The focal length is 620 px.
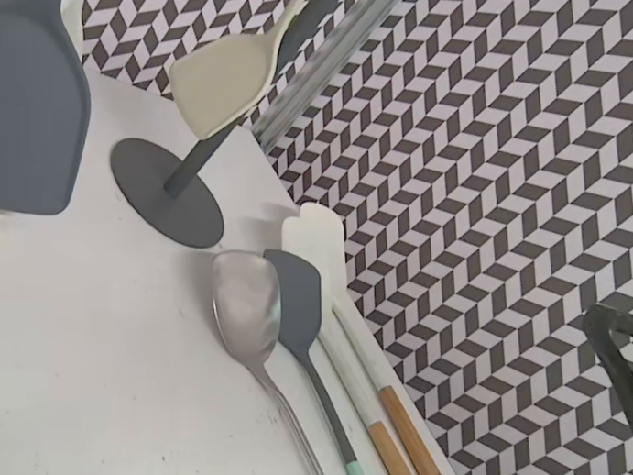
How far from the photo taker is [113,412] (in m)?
0.400

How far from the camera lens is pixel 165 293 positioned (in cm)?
52.8

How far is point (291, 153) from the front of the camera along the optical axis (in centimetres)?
97.5

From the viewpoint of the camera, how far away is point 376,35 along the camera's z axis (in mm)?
916

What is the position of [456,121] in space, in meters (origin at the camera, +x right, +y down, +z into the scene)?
(0.166, -0.137, 0.844)

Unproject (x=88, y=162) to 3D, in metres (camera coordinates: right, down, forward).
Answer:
(-0.222, -0.067, 0.565)

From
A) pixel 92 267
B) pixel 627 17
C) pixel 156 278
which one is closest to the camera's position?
pixel 92 267

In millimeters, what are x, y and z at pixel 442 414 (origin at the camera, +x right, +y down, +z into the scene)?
(146, 208, 817)

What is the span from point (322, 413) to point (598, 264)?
1.154 ft

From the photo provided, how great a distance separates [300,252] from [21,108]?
45.3 centimetres

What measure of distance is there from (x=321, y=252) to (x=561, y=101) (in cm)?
31.6

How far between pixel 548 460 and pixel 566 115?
364mm

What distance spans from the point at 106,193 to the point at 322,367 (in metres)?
0.270

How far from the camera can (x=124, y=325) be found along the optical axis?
1.509ft

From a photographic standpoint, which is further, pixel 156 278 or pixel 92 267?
pixel 156 278

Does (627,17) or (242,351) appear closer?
(242,351)

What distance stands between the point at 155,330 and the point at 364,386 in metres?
0.246

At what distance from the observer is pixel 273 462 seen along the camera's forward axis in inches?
19.53

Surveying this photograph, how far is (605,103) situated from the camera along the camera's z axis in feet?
2.486

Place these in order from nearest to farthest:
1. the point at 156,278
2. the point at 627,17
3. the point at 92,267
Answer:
the point at 92,267
the point at 156,278
the point at 627,17

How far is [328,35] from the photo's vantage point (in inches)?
35.66

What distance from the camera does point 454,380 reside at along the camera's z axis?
81.2 cm

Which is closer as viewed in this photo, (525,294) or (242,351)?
(242,351)
